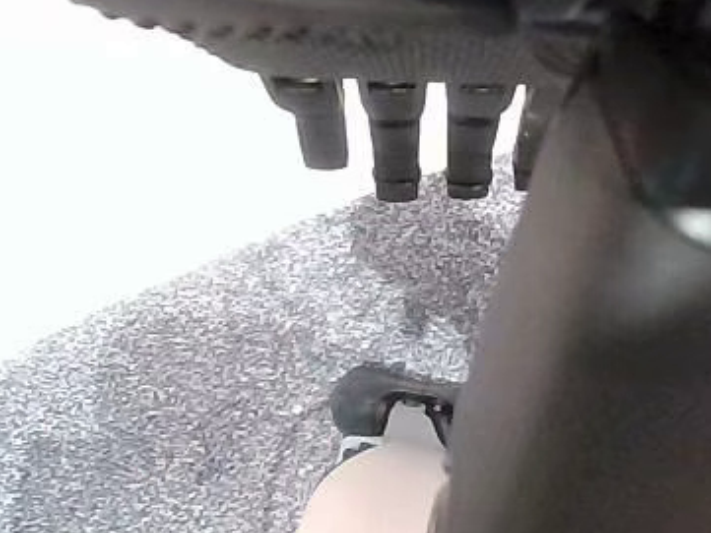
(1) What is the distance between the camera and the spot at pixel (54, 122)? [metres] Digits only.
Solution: 0.519
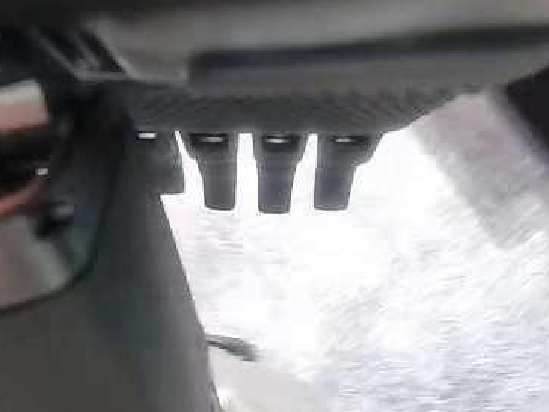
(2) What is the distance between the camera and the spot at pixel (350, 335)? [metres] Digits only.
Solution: 0.578
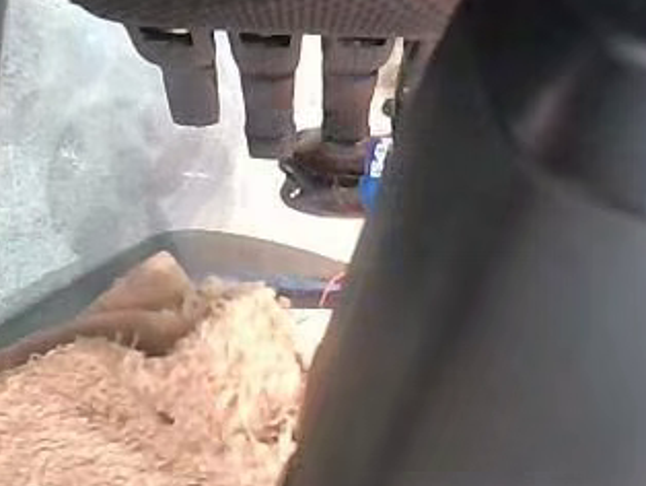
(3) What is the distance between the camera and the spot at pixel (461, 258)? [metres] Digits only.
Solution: 0.066
